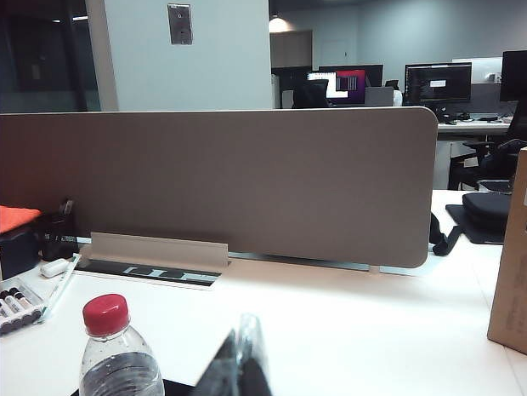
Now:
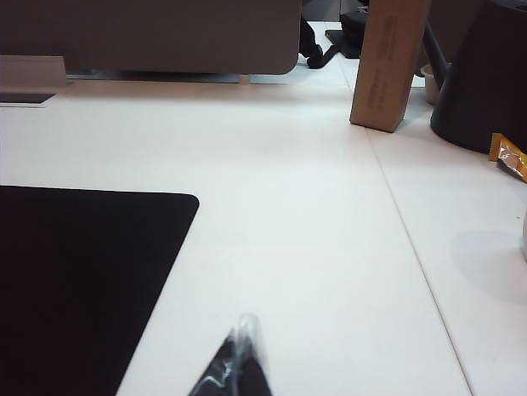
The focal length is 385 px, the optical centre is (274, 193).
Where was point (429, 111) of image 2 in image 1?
out of view
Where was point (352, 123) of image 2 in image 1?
[490, 339]
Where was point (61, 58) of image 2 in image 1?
[226, 245]
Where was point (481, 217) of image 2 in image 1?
out of view
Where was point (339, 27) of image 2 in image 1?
[459, 202]
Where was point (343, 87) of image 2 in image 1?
[474, 286]
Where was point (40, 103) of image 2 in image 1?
[210, 285]
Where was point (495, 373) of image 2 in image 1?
out of view
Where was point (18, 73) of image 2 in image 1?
[193, 254]
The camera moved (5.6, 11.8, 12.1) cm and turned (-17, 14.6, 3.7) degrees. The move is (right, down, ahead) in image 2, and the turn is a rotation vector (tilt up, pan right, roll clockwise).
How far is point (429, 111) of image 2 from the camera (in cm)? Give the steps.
Match in image 1: out of view, so can't triangulate
Estimated depth ≈ 64.0 cm
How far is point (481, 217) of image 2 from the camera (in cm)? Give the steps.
Match in image 1: out of view, so can't triangulate
Estimated depth ≈ 38.5 cm
